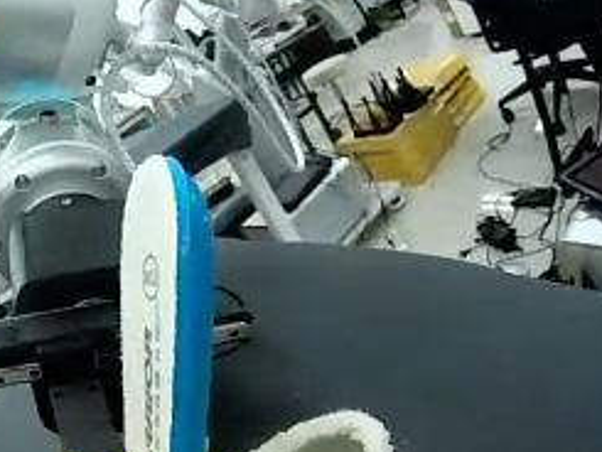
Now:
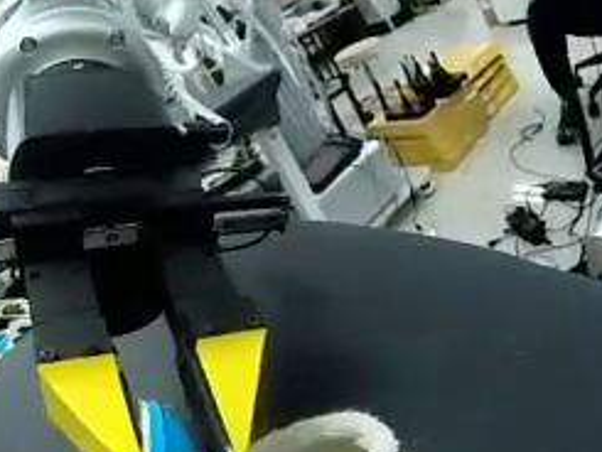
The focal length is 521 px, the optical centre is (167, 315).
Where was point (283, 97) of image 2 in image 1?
[254, 119]
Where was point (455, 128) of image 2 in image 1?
[423, 142]
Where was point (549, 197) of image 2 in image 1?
[518, 205]
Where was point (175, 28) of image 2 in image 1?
[146, 53]
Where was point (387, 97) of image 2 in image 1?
[354, 113]
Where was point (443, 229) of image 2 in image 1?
[414, 242]
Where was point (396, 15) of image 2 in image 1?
[362, 32]
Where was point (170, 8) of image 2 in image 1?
[141, 33]
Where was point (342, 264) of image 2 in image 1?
[324, 281]
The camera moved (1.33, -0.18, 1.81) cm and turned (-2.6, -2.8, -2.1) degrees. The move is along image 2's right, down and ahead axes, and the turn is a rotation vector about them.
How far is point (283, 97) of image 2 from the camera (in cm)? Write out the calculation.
Same point in image 1: (254, 119)
Lens distortion: too large to triangulate
Depth ≈ 171.0 cm
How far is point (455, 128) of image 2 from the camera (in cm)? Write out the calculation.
Same point in image 1: (423, 142)
Lens distortion: too large to triangulate
Depth ≈ 181.8 cm
